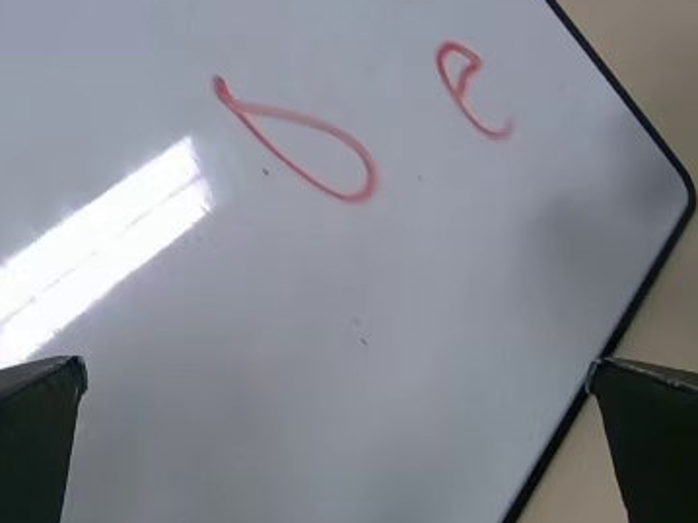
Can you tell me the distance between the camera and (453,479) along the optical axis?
20.5 cm

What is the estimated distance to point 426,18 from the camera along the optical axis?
26.5cm

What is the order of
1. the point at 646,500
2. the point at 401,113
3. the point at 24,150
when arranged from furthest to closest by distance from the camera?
the point at 401,113, the point at 24,150, the point at 646,500

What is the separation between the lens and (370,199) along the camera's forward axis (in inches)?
8.74

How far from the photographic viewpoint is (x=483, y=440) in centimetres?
21.4

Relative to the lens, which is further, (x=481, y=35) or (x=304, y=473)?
(x=481, y=35)

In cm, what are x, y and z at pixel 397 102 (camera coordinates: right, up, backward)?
(1.4, 4.9, -24.3)

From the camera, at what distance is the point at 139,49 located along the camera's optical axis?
7.76 inches

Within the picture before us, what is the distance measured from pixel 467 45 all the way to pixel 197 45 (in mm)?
104

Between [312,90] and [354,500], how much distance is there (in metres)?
0.12

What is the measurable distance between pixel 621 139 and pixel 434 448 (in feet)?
0.52

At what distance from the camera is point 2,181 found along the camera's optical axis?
164 mm

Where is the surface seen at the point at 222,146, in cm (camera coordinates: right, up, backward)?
(-3.3, 3.0, -20.0)

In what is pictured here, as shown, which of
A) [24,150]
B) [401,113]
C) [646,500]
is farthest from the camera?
[401,113]

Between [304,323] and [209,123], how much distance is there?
0.06 m

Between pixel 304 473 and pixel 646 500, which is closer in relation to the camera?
pixel 646 500

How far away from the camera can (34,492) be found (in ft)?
0.26

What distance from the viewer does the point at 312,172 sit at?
8.40 inches

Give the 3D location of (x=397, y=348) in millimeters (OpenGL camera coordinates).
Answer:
(13, -24, -208)

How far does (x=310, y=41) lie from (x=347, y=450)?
0.12 m

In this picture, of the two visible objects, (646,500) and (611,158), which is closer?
(646,500)

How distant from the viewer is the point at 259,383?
17.9 centimetres

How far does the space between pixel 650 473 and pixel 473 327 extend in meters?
0.14
